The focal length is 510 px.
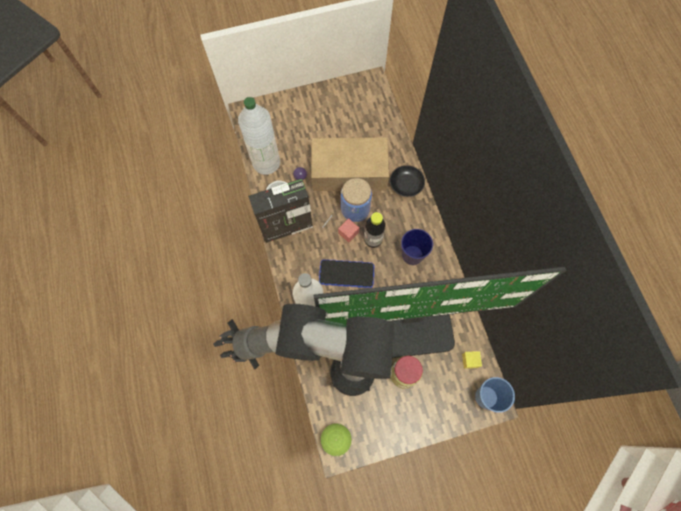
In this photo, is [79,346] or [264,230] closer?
[264,230]

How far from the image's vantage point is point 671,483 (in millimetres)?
1753

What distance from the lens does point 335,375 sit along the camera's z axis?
126.2 centimetres

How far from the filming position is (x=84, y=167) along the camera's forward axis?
2597mm

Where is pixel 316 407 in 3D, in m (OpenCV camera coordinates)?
(-0.063, 0.407, 1.358)

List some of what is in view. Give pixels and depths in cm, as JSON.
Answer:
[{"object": "cup", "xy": [495, 395], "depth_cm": 136.3}, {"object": "bowl", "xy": [407, 180], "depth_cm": 157.6}, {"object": "jar", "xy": [406, 372], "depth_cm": 127.4}, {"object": "cube", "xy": [348, 230], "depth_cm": 147.8}]

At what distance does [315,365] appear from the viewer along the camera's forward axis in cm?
139.4

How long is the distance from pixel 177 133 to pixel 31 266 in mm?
964

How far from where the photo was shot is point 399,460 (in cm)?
213.5

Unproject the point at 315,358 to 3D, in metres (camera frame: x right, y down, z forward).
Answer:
(-0.049, 0.206, 1.019)

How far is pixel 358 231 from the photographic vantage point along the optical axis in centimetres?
150.4

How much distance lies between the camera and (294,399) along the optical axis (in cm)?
221.8

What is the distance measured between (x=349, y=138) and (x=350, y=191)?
0.20 m

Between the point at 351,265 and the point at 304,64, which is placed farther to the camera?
the point at 304,64

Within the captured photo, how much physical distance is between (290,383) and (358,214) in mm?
1063

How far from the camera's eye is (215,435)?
7.118 ft

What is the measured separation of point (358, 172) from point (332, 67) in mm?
415
